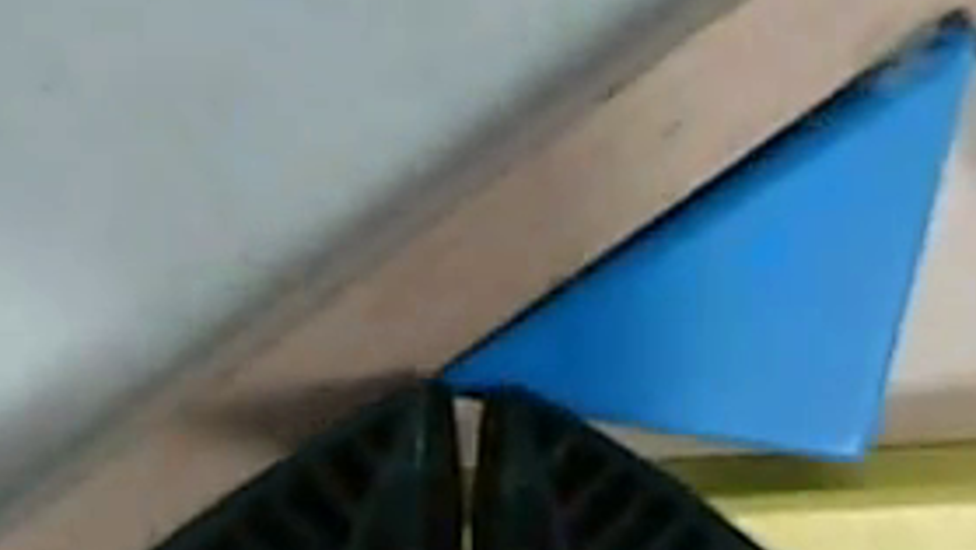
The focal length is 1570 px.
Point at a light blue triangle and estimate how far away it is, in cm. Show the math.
Position in the image: (743, 320)
Endpoints: (701, 194), (872, 442)
Span in the image = sqrt((872 - 701)^2 + (442 - 194)^2) = 301 px
Physical span: about 2.6 cm
Distance from the camera = focal length * physical span / span in the image = 1570 * 2.6 / 301 = 13.6 cm
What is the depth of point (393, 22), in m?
0.125
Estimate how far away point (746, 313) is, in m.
0.130
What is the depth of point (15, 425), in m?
0.136
